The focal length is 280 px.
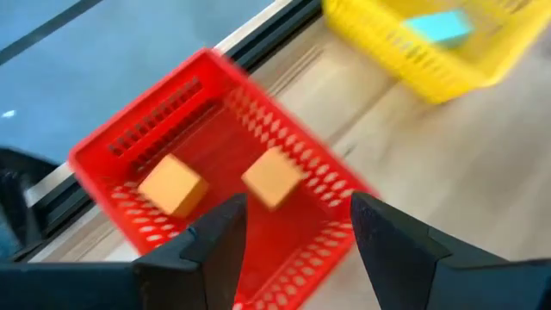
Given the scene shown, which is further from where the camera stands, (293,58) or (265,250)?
(293,58)

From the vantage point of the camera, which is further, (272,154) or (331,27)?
(331,27)

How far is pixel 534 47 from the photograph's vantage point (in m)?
0.257

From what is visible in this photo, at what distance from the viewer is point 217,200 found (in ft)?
0.687

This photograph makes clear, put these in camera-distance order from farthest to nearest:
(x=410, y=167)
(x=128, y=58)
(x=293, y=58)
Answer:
1. (x=128, y=58)
2. (x=293, y=58)
3. (x=410, y=167)

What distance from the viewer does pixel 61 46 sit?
49.71 inches

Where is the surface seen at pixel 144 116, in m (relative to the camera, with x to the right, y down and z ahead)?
(-0.088, -0.027, 0.183)

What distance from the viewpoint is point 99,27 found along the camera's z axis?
1.294 m

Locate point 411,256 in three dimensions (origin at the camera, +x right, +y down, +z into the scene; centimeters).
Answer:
(3.2, 2.4, 6.7)

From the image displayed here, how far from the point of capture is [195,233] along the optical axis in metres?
0.071

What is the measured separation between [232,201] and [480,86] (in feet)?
0.597

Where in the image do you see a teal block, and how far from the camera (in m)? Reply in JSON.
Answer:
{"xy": [439, 27], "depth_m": 0.237}

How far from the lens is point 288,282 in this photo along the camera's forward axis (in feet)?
0.542

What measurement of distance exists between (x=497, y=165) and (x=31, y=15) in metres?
1.870

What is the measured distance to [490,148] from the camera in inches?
8.84

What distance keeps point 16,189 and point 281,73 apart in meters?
0.212

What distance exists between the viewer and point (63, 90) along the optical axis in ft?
3.905

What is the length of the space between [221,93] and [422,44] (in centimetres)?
14.9
